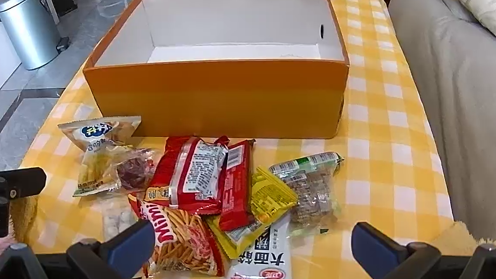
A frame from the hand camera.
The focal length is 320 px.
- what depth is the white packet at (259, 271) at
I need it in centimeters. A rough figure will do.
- approximately 28 centimeters
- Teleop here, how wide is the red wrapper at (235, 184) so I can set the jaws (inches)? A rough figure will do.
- approximately 1 inch
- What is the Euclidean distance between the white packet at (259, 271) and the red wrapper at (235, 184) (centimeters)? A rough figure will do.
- approximately 9 centimeters
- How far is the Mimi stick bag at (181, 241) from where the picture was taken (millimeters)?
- approximately 263 millimeters
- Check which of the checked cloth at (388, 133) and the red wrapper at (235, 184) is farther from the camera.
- the checked cloth
